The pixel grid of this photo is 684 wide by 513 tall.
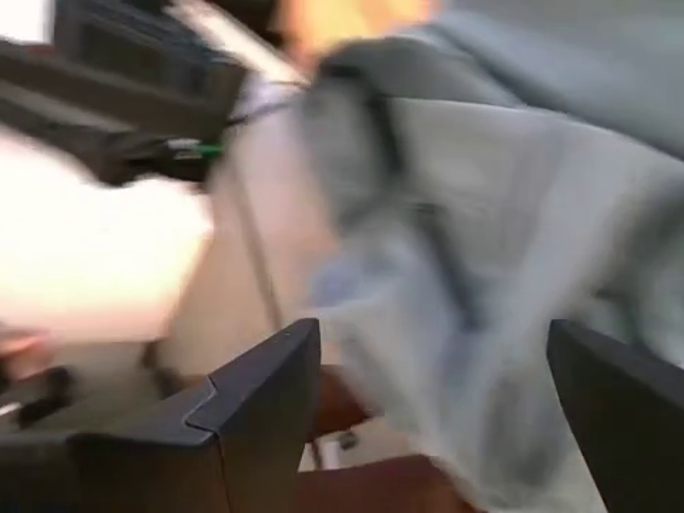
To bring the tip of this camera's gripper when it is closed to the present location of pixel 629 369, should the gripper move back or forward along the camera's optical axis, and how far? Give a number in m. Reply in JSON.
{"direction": "back", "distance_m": 0.035}

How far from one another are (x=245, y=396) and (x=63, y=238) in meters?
2.942

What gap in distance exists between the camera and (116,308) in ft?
10.133

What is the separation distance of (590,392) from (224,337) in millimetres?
2462

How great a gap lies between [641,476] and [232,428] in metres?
0.063

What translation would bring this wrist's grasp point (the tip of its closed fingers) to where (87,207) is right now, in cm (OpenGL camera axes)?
(-138.3, 28.4, -253.2)

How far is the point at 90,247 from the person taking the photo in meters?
2.717

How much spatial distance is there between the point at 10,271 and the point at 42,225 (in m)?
0.341

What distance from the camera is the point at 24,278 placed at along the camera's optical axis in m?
2.691

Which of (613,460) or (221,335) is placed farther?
(221,335)

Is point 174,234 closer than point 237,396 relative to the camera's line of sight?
No

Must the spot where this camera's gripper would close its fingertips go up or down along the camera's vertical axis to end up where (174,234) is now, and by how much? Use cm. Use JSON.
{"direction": "up", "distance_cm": 15.0}

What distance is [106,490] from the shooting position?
0.134 ft

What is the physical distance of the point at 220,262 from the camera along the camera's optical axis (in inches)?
99.12

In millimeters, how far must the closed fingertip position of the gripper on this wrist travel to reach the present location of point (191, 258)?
3059

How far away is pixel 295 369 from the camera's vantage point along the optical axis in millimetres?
87

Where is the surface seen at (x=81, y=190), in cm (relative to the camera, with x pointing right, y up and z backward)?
(-140.0, 35.9, -266.0)

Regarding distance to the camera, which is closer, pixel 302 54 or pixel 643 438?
pixel 643 438

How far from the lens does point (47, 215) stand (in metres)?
2.521

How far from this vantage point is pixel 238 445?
6.5cm

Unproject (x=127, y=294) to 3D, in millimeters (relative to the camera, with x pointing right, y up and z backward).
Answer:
(-1334, -238, -3050)

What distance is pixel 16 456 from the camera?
0.123 feet

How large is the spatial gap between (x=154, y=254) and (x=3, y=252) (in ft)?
2.316

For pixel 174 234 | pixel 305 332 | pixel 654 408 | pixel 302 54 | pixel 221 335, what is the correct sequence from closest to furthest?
pixel 654 408 → pixel 305 332 → pixel 302 54 → pixel 221 335 → pixel 174 234

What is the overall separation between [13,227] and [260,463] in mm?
2902

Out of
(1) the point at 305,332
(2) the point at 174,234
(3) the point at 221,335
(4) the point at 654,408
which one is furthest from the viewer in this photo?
(2) the point at 174,234

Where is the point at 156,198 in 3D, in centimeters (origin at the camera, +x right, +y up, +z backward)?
(-109.2, 34.2, -286.8)
